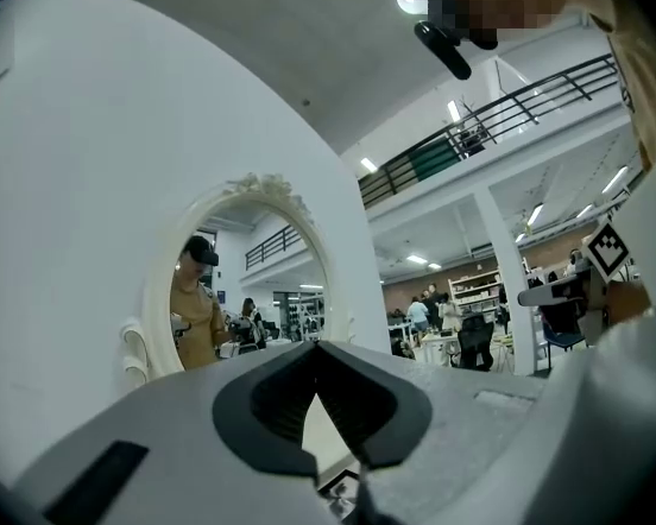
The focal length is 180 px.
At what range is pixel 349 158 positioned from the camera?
14.357ft

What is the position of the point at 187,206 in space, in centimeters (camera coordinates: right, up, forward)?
(-30.1, 11.8, 31.0)

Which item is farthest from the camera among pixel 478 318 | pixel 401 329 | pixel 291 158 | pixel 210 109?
pixel 401 329

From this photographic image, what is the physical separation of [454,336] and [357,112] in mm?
4944

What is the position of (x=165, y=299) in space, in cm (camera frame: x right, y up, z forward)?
(-29.4, -7.4, 25.7)

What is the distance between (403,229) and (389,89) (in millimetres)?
3021

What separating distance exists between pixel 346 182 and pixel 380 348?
909mm

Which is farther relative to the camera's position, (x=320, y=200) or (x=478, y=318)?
(x=478, y=318)

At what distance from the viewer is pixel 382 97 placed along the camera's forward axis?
9.587 feet

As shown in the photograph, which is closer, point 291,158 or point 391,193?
point 291,158

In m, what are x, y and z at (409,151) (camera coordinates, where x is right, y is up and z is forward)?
(1.515, 2.001, 2.800)

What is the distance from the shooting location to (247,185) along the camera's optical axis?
42.5cm

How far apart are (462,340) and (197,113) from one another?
313.6 cm

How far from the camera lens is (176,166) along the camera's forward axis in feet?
0.980

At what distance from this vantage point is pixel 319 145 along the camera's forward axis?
2.934 feet

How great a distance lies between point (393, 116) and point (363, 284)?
442.7 cm

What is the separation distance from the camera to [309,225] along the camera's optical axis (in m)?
0.582

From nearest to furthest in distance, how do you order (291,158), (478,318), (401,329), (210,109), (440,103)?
(210,109), (291,158), (478,318), (440,103), (401,329)

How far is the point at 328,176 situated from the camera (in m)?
0.834

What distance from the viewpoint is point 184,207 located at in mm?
306

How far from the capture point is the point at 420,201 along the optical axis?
8.299 feet

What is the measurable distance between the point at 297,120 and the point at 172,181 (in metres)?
0.826

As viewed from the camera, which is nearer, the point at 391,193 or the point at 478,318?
the point at 478,318
